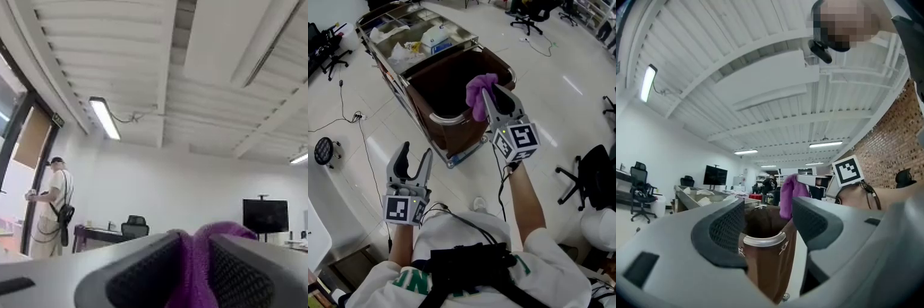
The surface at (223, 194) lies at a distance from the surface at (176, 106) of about 2.33 m.
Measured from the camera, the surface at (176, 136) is 3.72 m away.
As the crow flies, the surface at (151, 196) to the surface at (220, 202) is 1.56 m.
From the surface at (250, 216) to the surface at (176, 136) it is 2.41 m.
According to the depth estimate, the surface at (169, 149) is 4.04 m from the camera.
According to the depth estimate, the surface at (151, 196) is 3.72 m from the camera.
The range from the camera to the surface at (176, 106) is 2.74 m.
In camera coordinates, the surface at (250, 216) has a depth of 3.17 m.
